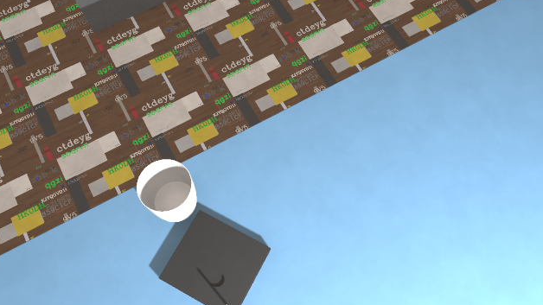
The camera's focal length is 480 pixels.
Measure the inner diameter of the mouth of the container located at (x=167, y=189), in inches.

4.1 inches

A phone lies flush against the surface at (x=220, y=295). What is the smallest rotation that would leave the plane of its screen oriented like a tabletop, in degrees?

0 degrees

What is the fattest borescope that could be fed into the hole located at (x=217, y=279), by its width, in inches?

1.1 inches

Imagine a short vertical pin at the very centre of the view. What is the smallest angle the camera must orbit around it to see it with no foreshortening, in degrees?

69 degrees

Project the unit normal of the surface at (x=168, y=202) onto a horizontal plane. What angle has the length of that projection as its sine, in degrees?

0 degrees

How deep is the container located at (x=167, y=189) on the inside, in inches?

4.6 inches

